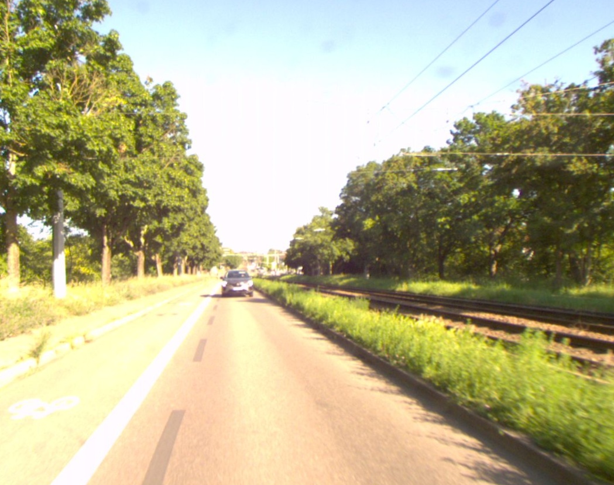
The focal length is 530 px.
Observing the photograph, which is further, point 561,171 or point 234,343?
point 561,171

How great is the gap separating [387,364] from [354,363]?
1167mm

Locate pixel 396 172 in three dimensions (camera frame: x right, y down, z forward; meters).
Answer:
(7.93, -6.58, 53.66)

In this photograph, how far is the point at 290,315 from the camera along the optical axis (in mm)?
18293

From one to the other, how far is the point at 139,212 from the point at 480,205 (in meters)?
29.5

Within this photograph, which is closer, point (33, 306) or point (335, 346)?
point (335, 346)

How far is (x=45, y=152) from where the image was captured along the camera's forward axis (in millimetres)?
13371

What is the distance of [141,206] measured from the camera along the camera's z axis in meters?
24.6

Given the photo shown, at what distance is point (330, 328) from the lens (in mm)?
12493

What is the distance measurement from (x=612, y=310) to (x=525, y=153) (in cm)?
1992

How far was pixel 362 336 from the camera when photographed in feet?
32.6

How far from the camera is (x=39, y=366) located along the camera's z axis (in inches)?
330

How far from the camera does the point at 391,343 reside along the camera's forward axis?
29.0 ft

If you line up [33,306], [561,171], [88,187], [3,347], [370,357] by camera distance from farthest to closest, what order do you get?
[561,171] > [88,187] > [33,306] > [3,347] > [370,357]

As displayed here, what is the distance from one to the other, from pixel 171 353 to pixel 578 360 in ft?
23.3

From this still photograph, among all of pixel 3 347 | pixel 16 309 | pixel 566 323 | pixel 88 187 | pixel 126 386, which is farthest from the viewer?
pixel 566 323

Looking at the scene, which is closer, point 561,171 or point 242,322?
point 242,322

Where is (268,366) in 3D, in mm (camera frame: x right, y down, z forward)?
(-720, 2114, 8934)

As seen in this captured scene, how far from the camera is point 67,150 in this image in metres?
15.4

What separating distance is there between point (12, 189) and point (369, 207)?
46911mm

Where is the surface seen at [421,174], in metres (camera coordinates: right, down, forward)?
(10.15, -6.26, 53.34)

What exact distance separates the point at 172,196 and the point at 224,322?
474 inches

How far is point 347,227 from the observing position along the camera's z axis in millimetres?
64611
